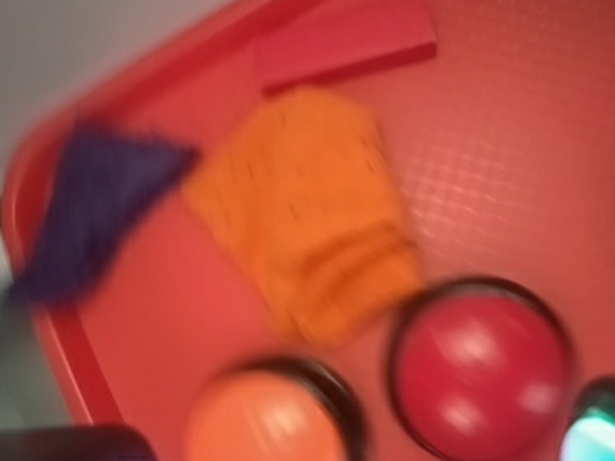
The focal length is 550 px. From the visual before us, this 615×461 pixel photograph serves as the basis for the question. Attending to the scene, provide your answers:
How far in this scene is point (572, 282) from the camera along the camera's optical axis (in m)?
0.250

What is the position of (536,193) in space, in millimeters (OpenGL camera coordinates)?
(113, 19, -262)

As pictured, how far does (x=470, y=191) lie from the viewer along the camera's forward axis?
0.884ft

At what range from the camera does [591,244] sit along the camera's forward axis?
9.89 inches

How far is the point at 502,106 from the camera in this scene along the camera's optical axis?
0.893ft

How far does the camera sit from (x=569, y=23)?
27.0cm

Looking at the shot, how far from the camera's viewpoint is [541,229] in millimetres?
258

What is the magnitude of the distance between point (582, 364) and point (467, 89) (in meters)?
0.149

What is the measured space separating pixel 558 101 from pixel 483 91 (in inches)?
1.49

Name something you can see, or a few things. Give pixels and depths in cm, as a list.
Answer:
- purple-blue cloth [91,211]: 32.1 cm

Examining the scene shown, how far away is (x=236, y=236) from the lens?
0.289 metres

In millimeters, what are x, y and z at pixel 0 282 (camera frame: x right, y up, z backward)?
(-184, -31, -336)

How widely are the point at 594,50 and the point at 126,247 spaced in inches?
10.70

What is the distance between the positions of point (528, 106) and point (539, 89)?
0.42 inches

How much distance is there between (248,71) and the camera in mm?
314
